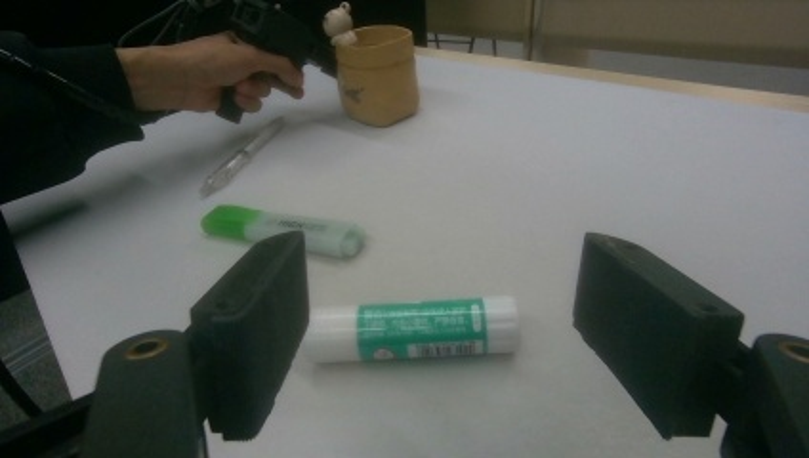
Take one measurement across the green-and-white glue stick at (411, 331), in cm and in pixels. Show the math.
Actual size ≈ 2.4 cm
Edges: (409, 303), (413, 358)
Apparent size = √((413 - 409)² + (358 - 303)²) = 55 px
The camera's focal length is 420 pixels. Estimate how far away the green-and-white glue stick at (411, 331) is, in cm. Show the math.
Distance from the camera = focal length × actual size / apparent size = 420 × 2.4 / 55 = 18.3 cm
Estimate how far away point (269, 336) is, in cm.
7.5
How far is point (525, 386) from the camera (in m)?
0.182
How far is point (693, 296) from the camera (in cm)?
6.9
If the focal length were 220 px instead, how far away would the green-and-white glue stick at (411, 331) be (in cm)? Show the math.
Distance from the camera = focal length × actual size / apparent size = 220 × 2.4 / 55 = 9.6 cm
